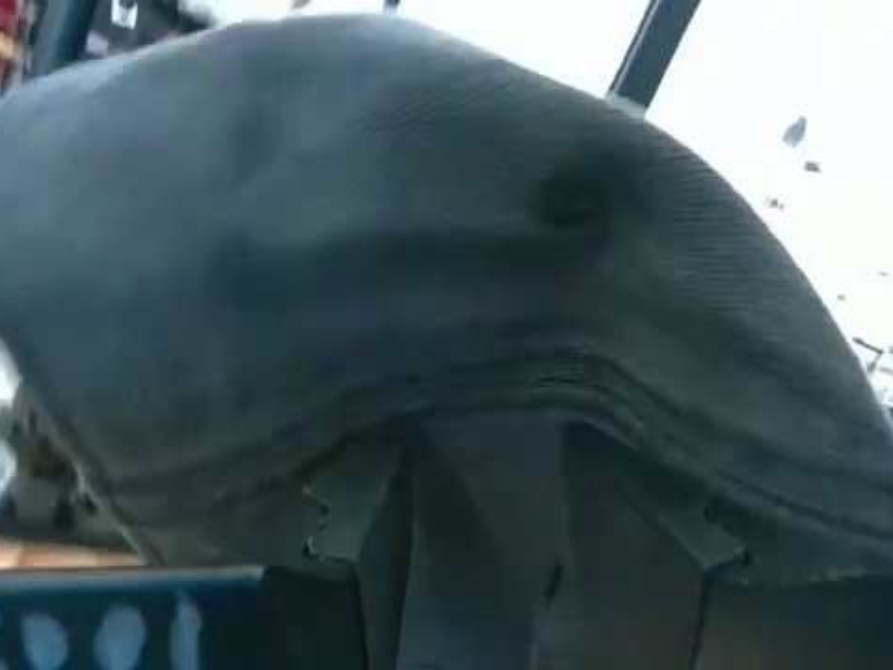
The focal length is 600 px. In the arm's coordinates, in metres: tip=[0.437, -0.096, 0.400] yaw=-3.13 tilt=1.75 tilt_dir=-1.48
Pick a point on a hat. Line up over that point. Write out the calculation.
Hat: at (397, 296)
Spot straight below the gripper: (448, 547)
Gap right in the picture ≈ -0.026 m
Gap up in the picture ≈ -0.010 m, after correcting for the viewing angle (in raw pixels, the point is above the landing spot)
Picture right, in the arm's axes = (cos(yaw), sin(yaw)) = (cos(-3.13), sin(-3.13)) = (-1.000, -0.012)
Picture up, in the arm's axes = (-sin(yaw), cos(yaw)) = (0.012, -1.000)
Move = gap right · picture right + gap up · picture up = -0.026 · (-1.000, -0.012) + (-0.010) · (0.012, -1.000) = (0.026, 0.010) m
New position = tip + move = (0.437, -0.096) + (0.026, 0.010) = (0.463, -0.086) m
Distance to move = √(0.026² + 0.010²) = 0.028 m
Lined up before the move (within 0.02 m)? 0.028 ≥ 0.02, so no
